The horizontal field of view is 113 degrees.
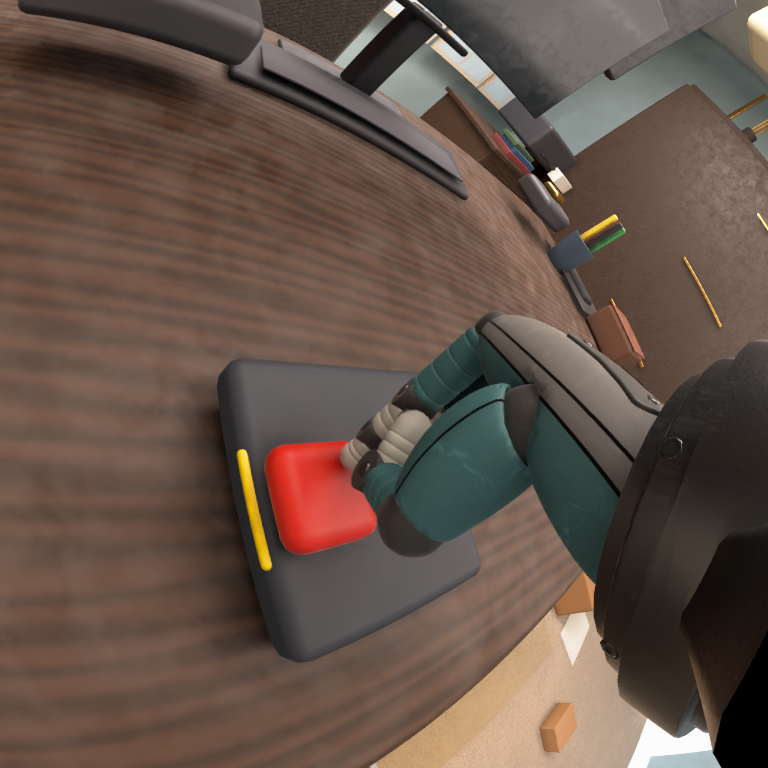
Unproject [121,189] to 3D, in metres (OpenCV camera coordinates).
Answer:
(-0.171, -0.126, 0.192)

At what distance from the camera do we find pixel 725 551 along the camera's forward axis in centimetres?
2.2

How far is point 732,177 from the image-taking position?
4.034ft

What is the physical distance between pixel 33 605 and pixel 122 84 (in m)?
0.38

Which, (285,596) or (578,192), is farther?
(578,192)

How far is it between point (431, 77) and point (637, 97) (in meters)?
1.75

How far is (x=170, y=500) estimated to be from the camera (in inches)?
6.09

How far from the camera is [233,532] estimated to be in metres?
0.17

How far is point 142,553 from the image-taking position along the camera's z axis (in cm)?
13.5

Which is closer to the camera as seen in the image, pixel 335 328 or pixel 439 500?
pixel 439 500

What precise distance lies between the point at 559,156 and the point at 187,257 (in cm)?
230.8

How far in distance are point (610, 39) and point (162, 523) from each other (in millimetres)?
842

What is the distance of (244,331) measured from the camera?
222mm

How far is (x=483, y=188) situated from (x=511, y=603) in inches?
33.16

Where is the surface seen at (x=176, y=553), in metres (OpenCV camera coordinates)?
(-0.092, 0.076, 0.146)

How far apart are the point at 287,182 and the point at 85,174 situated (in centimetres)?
18.0

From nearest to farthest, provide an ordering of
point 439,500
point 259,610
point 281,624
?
point 439,500
point 281,624
point 259,610

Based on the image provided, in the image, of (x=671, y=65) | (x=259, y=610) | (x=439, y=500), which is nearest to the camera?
(x=439, y=500)

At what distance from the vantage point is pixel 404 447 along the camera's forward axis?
0.12m

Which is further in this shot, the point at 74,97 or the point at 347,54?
the point at 347,54

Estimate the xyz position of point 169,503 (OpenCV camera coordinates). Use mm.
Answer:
(-98, 54, 154)

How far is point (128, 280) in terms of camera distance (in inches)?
7.04

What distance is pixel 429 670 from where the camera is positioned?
0.20m
